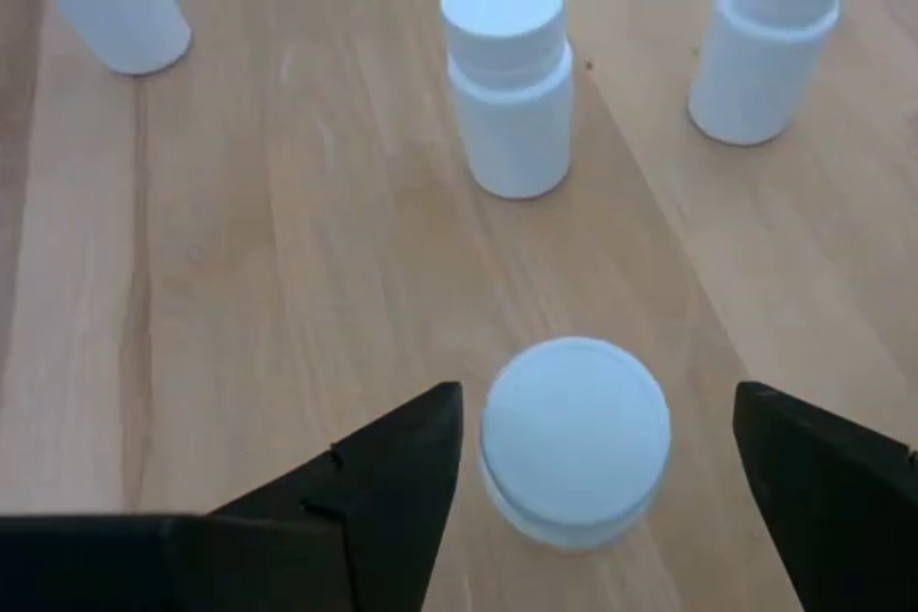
If a background remover erased everything farther away than the nearer of the white pill bottle seen at (509, 48) and the round cap seen at (577, 413), would the white pill bottle seen at (509, 48) survive? Format: JSON

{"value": "no"}

If you convert top-origin pixel y to y-up coordinates using y' = height - y, which has the larger y', the white pill bottle seen at (509, 48) or the round cap seen at (577, 413)? Format: JSON

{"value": "the white pill bottle"}

Would the white pill bottle seen at (509, 48) need a longer hook than the round cap seen at (577, 413) to pull it in to the camera? Format: JSON

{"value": "yes"}

